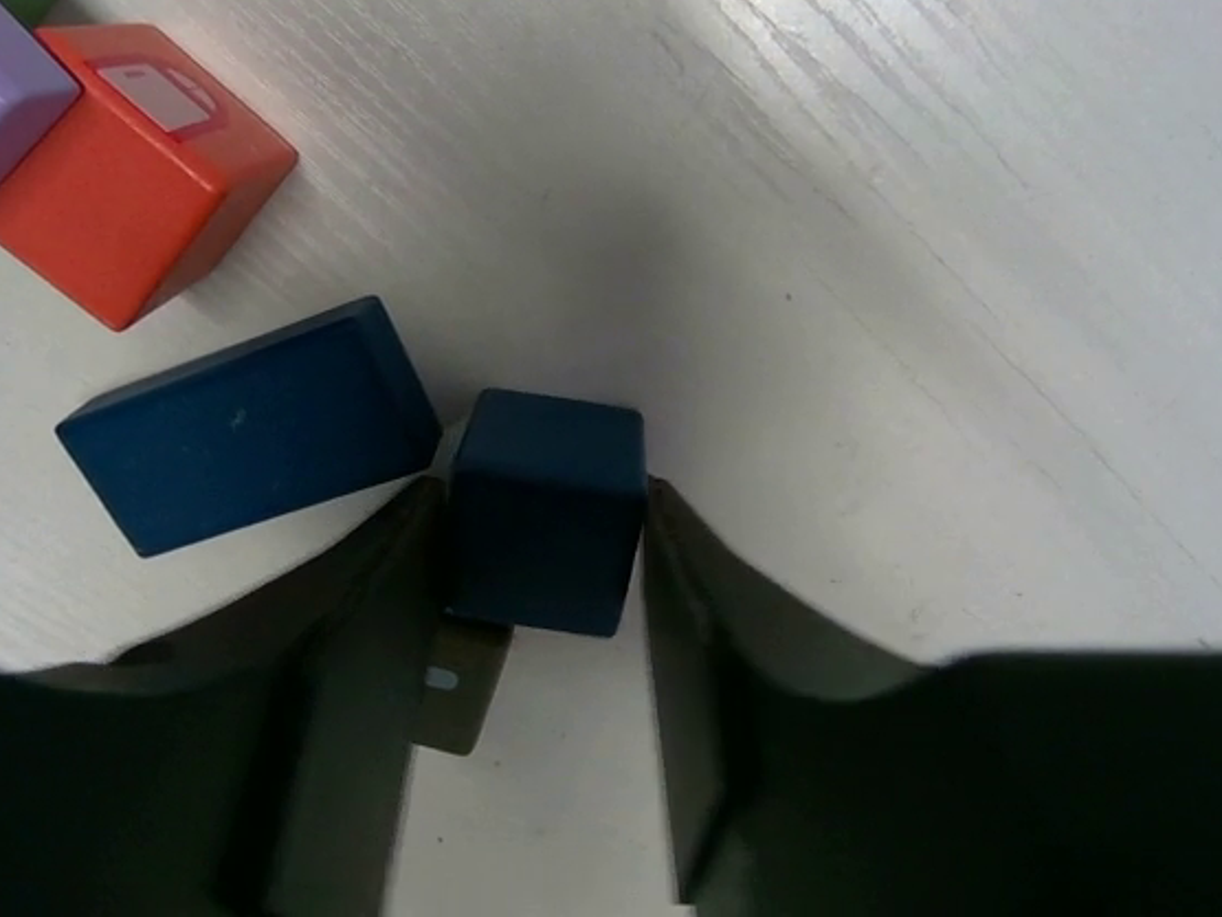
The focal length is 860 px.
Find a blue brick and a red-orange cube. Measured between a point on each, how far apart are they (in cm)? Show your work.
Blue brick: pixel (310, 412), depth: about 14.4 cm
Red-orange cube: pixel (154, 170), depth: about 11.3 cm
Difference across the image: about 3.4 cm
Depth difference = 14.4 - 11.3 = 3.1 cm
Distance = sqrt(difference across the image^2 + depth difference^2) = sqrt(3.4^2 + 3.1^2) = 4.6 cm
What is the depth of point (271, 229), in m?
0.145
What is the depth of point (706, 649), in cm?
7.8
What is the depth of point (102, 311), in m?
0.121
